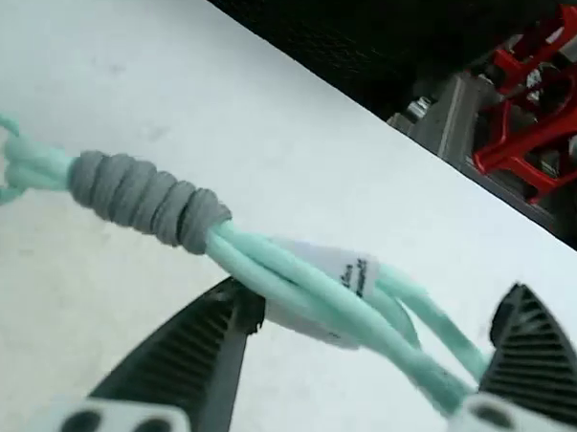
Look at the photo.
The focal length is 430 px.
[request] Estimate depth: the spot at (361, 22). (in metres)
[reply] 0.514
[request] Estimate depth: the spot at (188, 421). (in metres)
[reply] 0.074
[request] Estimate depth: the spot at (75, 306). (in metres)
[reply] 0.300
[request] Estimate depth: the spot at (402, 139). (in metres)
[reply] 0.471
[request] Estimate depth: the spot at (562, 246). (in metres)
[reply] 0.509
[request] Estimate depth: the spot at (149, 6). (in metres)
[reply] 0.411
